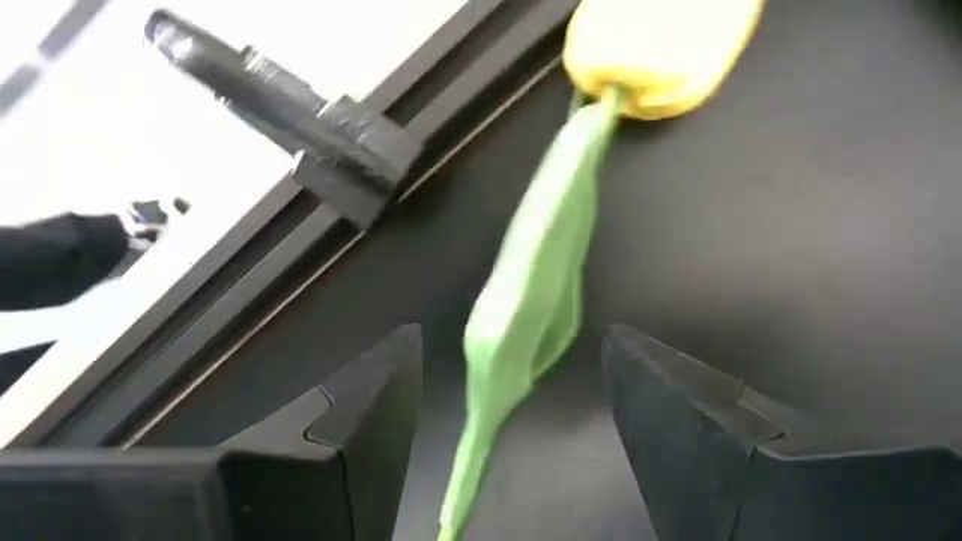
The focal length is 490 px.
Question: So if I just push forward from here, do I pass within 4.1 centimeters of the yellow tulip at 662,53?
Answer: no

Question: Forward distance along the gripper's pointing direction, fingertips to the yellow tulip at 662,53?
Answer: Approx. 2.0 centimeters.

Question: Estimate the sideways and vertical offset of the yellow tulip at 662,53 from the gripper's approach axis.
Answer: Right: 2.9 centimeters, up: 6.2 centimeters.

